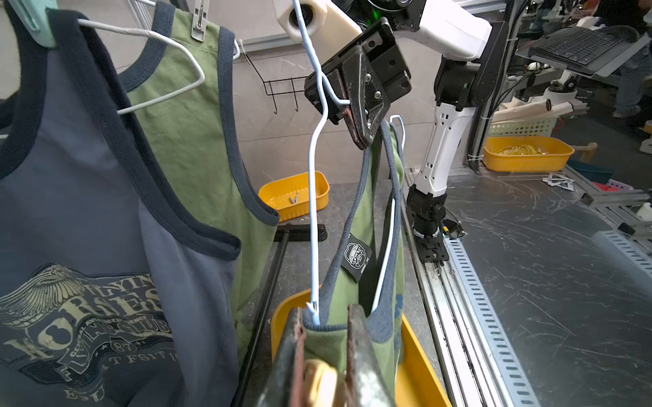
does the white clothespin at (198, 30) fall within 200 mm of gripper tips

no

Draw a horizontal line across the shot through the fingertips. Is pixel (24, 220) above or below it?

above

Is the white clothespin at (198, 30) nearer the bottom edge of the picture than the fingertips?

no

